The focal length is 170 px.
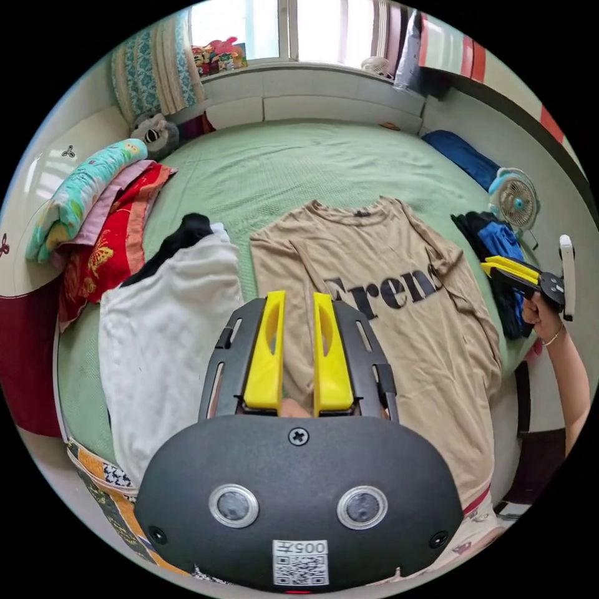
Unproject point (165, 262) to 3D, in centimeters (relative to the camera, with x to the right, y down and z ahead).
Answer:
(-21.7, -6.5, 22.0)

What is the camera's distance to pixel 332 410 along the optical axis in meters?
0.06

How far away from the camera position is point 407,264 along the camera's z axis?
1.111 feet

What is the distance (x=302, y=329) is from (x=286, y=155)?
0.67m

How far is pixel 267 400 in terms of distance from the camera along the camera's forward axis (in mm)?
62

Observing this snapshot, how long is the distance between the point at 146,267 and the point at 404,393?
19.48 inches

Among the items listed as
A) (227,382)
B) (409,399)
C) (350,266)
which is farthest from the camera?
(350,266)

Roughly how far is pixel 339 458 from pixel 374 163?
83.4 cm

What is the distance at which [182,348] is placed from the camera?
194 mm

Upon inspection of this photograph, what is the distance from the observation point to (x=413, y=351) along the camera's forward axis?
274 millimetres

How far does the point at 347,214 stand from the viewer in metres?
0.38

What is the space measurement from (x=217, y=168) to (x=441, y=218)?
2.685 ft

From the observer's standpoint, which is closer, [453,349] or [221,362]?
[221,362]

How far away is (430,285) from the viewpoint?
0.32 m

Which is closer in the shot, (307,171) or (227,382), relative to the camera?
(227,382)

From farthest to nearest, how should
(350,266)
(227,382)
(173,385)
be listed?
(350,266), (173,385), (227,382)

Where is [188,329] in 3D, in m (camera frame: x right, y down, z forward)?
(-0.150, 0.033, 0.201)

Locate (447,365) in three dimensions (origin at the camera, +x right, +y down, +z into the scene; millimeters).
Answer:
(279, 118, 253)

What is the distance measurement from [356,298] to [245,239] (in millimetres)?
260

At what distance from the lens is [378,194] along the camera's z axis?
422mm

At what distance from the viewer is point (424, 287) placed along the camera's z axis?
32.0 centimetres

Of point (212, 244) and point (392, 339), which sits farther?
point (392, 339)
